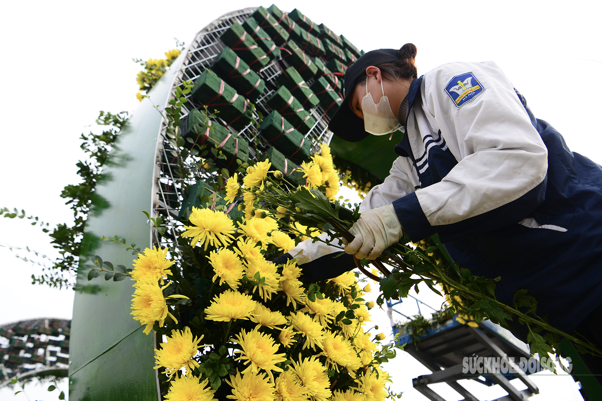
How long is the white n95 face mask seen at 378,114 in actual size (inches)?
5.8

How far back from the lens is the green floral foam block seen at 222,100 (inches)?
49.1

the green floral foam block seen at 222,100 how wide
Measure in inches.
4.2

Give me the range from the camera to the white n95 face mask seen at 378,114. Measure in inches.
35.8

